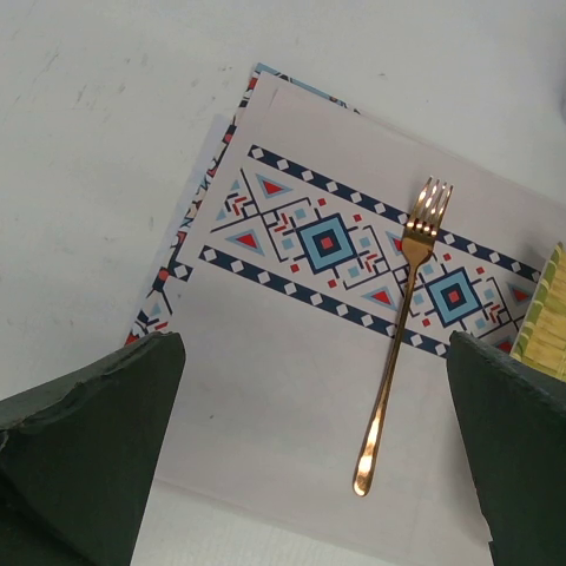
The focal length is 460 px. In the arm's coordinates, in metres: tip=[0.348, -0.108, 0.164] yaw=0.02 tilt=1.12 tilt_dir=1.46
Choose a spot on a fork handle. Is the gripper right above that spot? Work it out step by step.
Fork handle: at (369, 453)
Spot straight below the gripper: (253, 367)
Gap right in the image ≈ 0.075 m
Gap up in the image ≈ -0.053 m
Image right, in the arm's axes = (cos(yaw), sin(yaw)) = (cos(0.02), sin(0.02)) = (1.000, 0.020)
Image up, in the arm's axes = (-sin(yaw), cos(yaw)) = (-0.020, 1.000)
Move = gap right × image right + gap up × image up = 0.075 × (1.000, 0.020) + (-0.053) × (-0.020, 1.000) = (0.076, -0.051) m
Goal = tip + move = (0.348, -0.108) + (0.076, -0.051) = (0.424, -0.159) m
Length of the move = √(0.076² + (-0.051)²) = 0.092 m
Lined up (within 0.02 m)? 0.092 ≥ 0.02, so no
